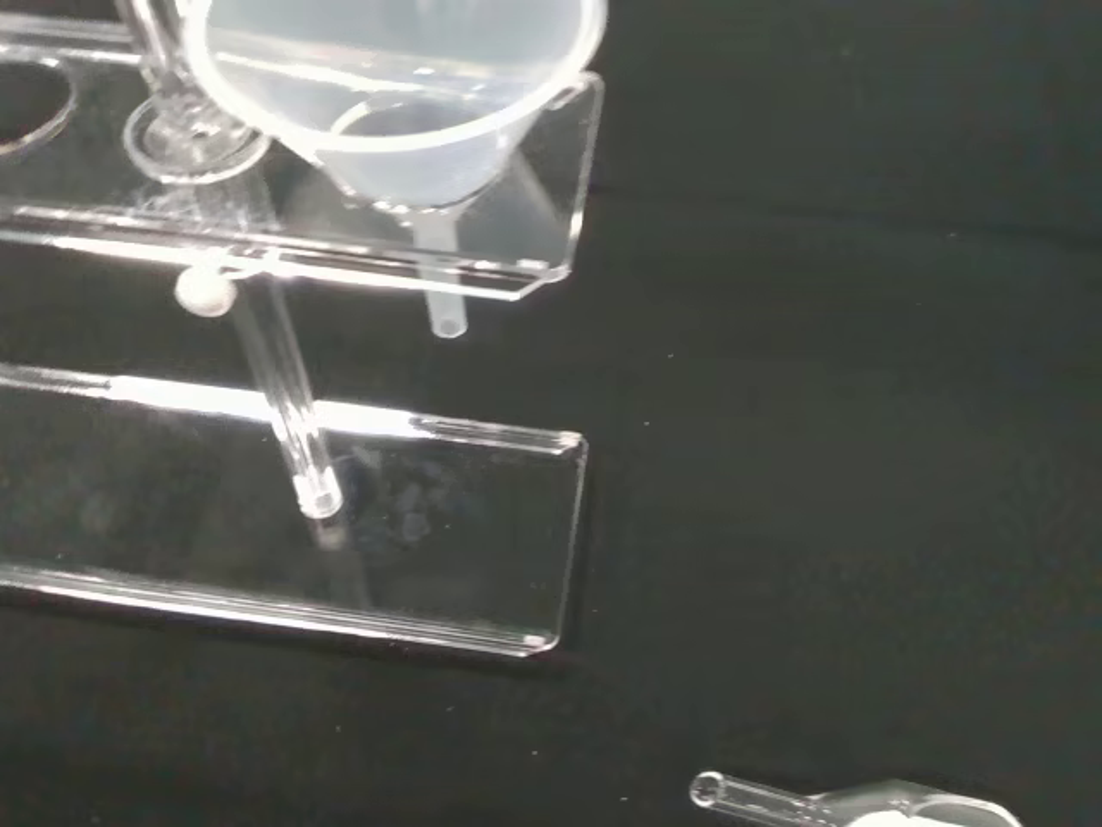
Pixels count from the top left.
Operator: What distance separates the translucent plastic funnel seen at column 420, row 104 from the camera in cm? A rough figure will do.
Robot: About 26 centimeters
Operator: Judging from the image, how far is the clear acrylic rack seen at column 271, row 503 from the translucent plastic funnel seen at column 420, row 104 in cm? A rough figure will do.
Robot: About 21 centimeters
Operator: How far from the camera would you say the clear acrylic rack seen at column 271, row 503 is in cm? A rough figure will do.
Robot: About 41 centimeters
